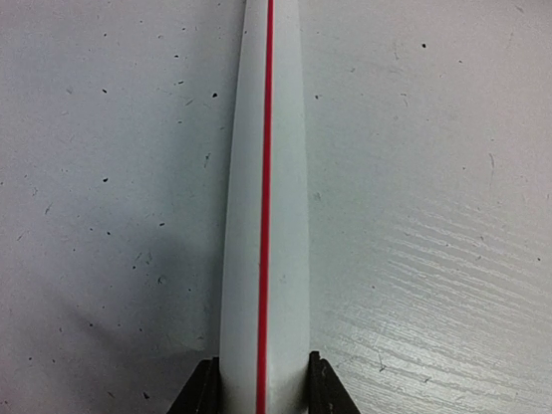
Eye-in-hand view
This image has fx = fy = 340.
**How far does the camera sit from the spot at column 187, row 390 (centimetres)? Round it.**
8 cm.

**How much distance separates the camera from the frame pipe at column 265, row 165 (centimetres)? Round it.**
11 cm.

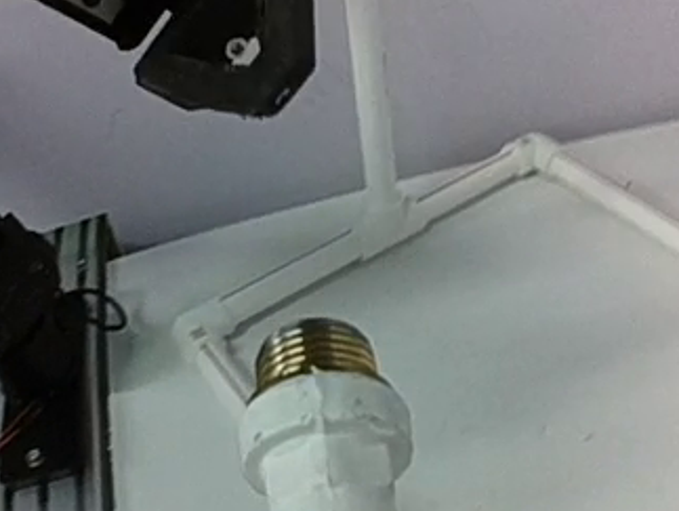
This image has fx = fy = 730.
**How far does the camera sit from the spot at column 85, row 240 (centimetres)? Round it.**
70 cm.

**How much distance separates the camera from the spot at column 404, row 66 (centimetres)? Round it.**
69 cm.

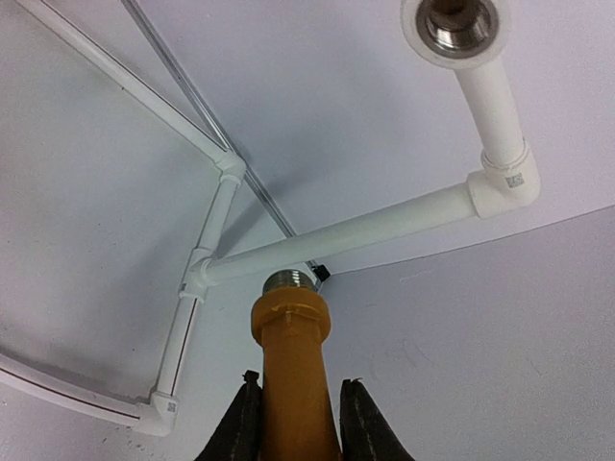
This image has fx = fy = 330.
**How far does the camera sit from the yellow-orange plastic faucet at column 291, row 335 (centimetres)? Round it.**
9 cm.

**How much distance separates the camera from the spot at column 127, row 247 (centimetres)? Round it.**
36 cm.

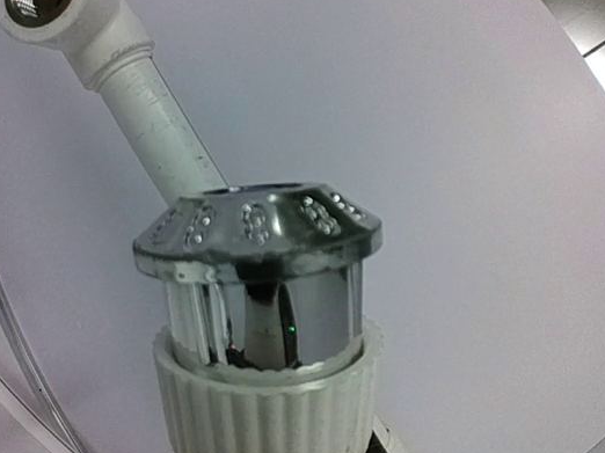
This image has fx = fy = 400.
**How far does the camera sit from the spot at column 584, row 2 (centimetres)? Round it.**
51 cm.

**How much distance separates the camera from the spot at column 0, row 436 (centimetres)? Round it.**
32 cm.

